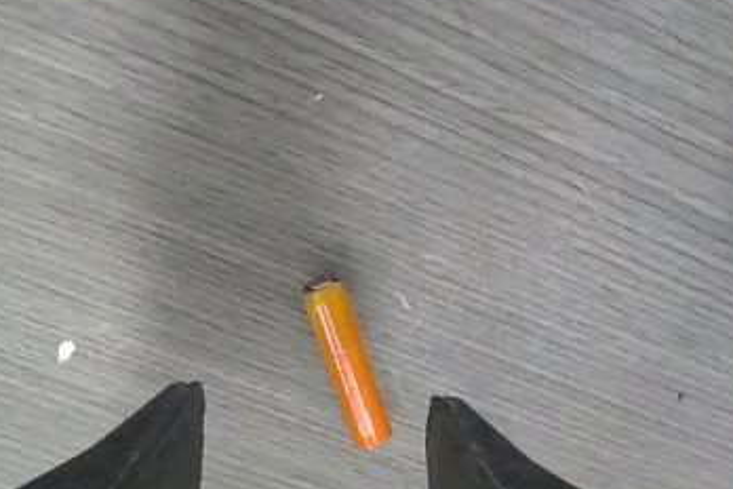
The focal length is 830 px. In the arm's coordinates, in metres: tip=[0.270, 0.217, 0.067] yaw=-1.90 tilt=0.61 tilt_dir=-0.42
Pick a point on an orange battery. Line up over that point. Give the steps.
Orange battery: pixel (346, 361)
Going straight down, the gripper lands at: (300, 322)
Error right in the picture ≈ 0.011 m
Error up in the picture ≈ -0.007 m
Picture right, in the arm's axes = (cos(yaw), sin(yaw)) = (cos(-1.90), sin(-1.90)) = (-0.323, -0.946)
Picture up, in the arm's axes = (-sin(yaw), cos(yaw)) = (0.946, -0.323)
Move = error right × picture right + error up × picture up = 0.011 × (-0.323, -0.946) + (-0.007) × (0.946, -0.323) = (-0.010, -0.008) m
Goal = tip + move = (0.270, 0.217) + (-0.010, -0.008) = (0.260, 0.209) m
Distance to move = √((-0.010)² + (-0.008)²) = 0.013 m
Lined up before the move (within 0.02 m)? 0.013 < 0.02, so yes
